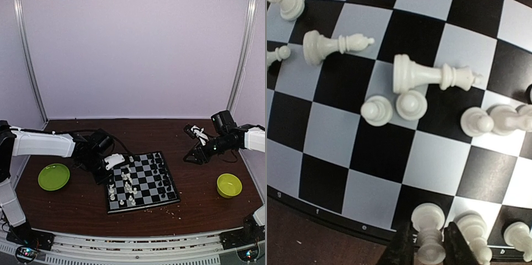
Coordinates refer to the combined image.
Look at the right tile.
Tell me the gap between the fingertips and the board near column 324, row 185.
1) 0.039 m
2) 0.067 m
2

